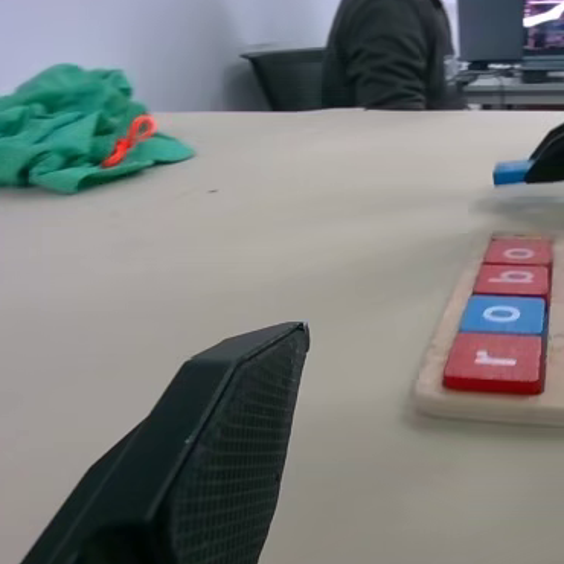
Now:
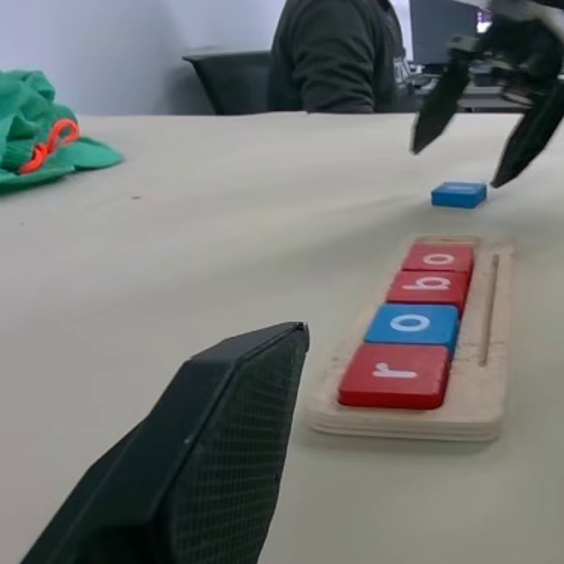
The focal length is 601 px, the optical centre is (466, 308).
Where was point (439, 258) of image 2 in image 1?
[520, 252]
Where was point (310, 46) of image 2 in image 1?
[365, 43]
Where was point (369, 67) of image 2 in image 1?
[421, 64]
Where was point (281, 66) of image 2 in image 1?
[335, 63]
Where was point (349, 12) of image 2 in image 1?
[404, 10]
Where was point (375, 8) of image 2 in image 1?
[428, 6]
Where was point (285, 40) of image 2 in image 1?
[341, 37]
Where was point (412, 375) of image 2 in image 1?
[511, 363]
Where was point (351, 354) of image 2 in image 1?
[449, 342]
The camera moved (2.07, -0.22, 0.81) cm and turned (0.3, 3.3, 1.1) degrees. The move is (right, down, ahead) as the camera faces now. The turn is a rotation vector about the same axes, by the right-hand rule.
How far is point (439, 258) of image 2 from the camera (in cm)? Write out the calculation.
Match in image 1: (520, 252)
Lens distortion: small
Without the rotation = (520, 252) rotated by (-0.3, -3.3, -1.1) degrees = (484, 255)
Shift in x = 484 − 439 = 45 px
Pixels from centre = 484 − 466 = 18 px
Depth = (focal length × move right − pixels from centre × move ahead) / shift = (601 × 2.07 − 18 × 0.81) / 45 = (1244.07 − 14.58) / 45 = 1229.49 / 45 = 27.3 cm
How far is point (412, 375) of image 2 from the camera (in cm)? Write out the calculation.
Match in image 1: (511, 363)
Lens distortion: small
Without the rotation = (511, 363) rotated by (-0.3, -3.3, -1.1) degrees = (477, 365)
Shift in x = 477 − 412 = 65 px
Pixels from centre = 477 − 466 = 11 px
Depth = (focal length × move right − pixels from centre × move ahead) / shift = (601 × 2.07 − 11 × 0.81) / 65 = (1244.07 − 8.91) / 65 = 1235.16 / 65 = 19.0 cm
